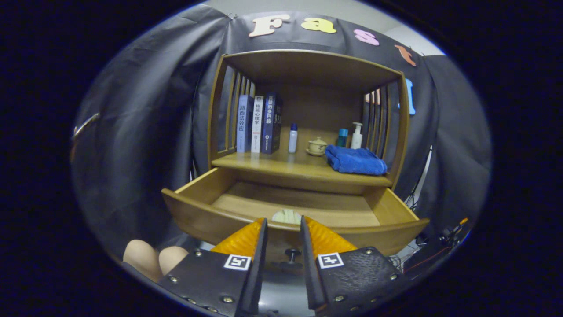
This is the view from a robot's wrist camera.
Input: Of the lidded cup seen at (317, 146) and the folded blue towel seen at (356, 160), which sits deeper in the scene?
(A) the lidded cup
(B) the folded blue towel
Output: A
